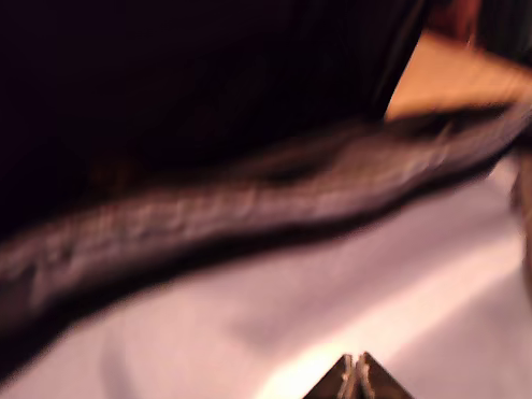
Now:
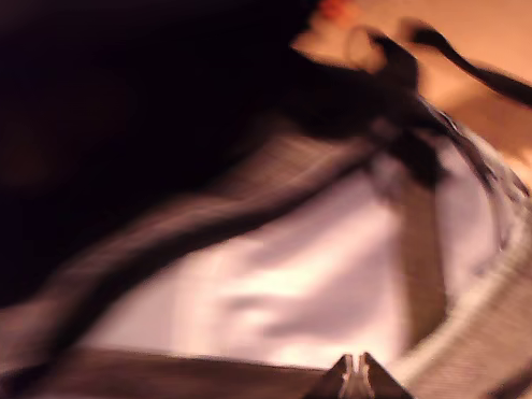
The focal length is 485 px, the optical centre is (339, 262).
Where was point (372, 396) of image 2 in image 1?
on the gripper
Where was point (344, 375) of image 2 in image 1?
on the gripper
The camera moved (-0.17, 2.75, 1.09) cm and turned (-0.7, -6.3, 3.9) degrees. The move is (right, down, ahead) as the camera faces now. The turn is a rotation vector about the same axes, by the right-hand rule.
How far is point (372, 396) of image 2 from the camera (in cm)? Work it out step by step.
Match in image 1: it moves with the camera, so can't triangulate
Estimated depth ≈ 10.5 cm
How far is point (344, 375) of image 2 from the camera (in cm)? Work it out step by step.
Match in image 1: it moves with the camera, so can't triangulate
Estimated depth ≈ 11.5 cm
